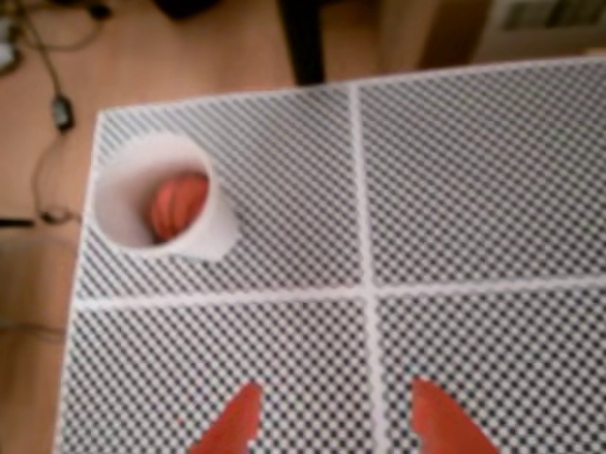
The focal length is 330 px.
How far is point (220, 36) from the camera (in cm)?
93.6
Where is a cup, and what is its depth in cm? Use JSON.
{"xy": [152, 158], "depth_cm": 24.8}
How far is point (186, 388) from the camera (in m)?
0.28
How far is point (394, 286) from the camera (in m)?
0.28
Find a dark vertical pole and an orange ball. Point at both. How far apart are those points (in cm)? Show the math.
Dark vertical pole: pixel (299, 13), depth ≈ 26.8 cm
Orange ball: pixel (180, 198), depth ≈ 25.3 cm
Gap across the image ≈ 17.7 cm
Depth gap = 26.8 − 25.3 = 1.5 cm
Straight-line distance = √(gap across the image² + depth gap²) = √(17.7² + 1.5²) = 17.8 cm
